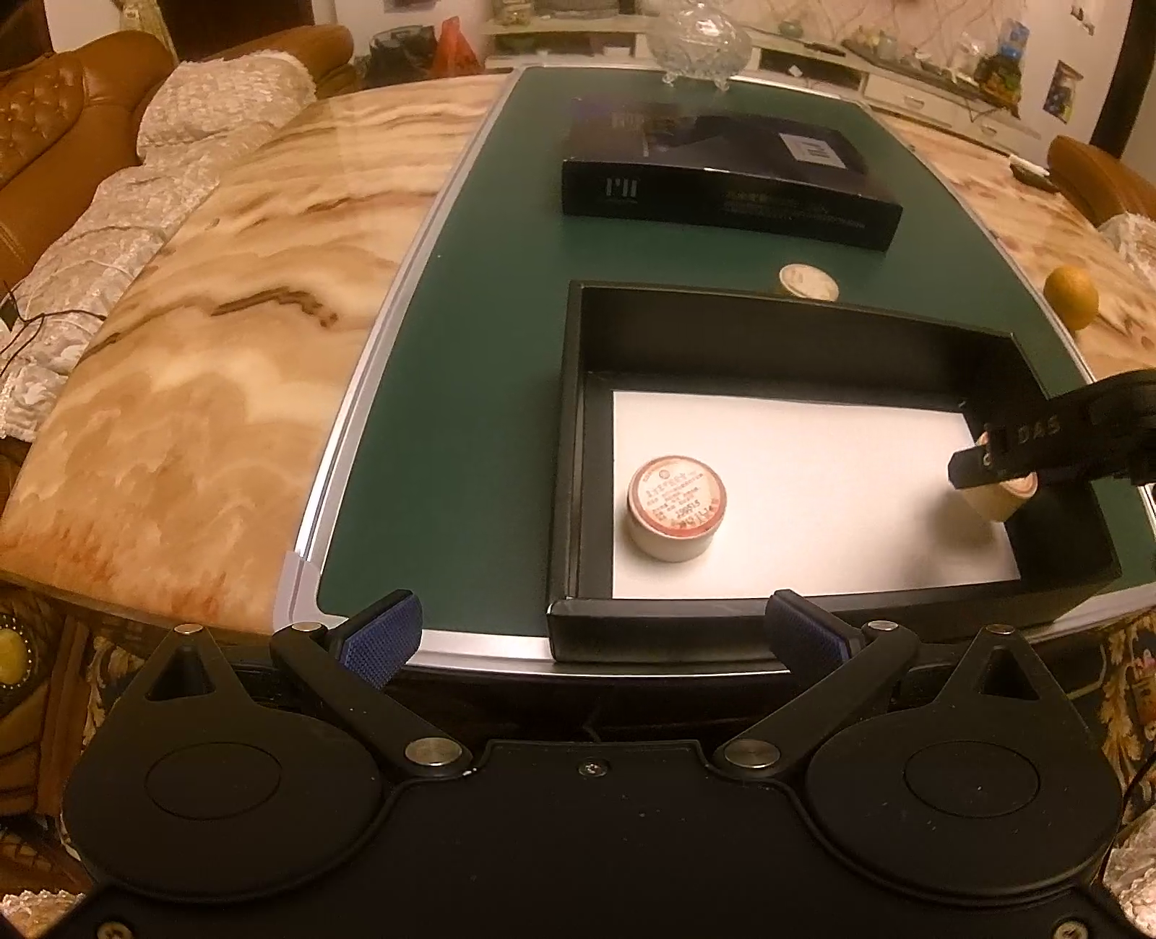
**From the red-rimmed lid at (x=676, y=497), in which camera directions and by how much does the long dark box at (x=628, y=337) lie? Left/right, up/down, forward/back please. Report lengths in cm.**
1.6 cm left, then 7.7 cm up, then 5.0 cm forward

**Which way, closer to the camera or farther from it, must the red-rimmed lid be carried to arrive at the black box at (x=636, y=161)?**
farther

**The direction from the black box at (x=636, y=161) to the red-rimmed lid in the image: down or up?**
down

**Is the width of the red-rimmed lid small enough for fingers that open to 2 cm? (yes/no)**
no

